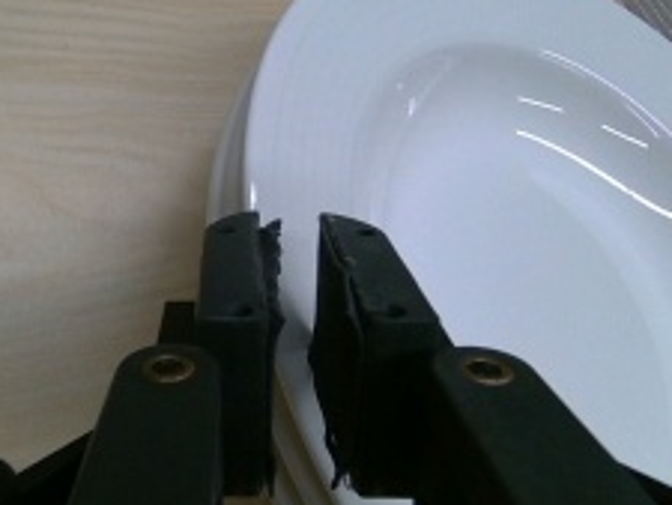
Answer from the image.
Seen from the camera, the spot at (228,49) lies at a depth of 8 inches.
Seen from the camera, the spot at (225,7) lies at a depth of 9 inches.
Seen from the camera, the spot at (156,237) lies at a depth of 7 inches.
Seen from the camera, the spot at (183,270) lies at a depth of 7 inches.
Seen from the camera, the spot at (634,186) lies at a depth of 9 inches.
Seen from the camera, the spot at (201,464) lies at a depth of 2 inches.
